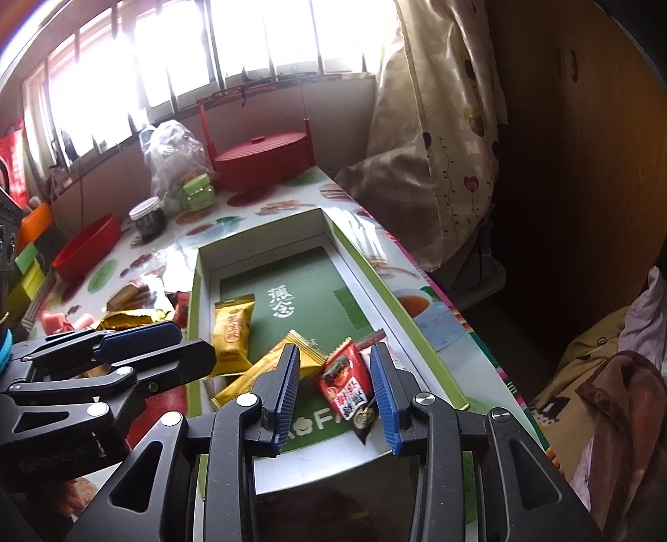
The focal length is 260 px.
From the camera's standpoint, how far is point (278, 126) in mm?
591

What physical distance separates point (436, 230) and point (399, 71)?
1.537ft

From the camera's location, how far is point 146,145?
402mm

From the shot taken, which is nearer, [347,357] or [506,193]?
[347,357]

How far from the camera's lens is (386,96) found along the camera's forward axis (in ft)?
1.867

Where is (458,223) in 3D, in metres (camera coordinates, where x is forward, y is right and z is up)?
(0.532, 0.293, 0.140)

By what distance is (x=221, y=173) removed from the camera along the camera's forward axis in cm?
45.9

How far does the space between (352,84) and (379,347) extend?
77.1cm

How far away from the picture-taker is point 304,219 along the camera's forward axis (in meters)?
0.279

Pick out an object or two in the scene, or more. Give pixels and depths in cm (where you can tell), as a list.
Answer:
- red candy packet (348, 382): 14.4 cm
- red bowl (88, 246)
- red lidded basket (263, 154): 42.9 cm

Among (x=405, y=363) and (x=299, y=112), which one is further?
(x=299, y=112)

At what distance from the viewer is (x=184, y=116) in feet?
1.615

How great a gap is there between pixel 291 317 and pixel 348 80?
2.371 feet

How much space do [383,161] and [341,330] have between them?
54.1cm

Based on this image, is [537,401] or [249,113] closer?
[537,401]

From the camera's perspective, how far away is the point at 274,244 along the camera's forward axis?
28.4cm

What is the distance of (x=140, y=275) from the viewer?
305 millimetres

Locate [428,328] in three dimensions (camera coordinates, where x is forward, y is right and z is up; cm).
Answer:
(18.7, 7.4, -3.4)
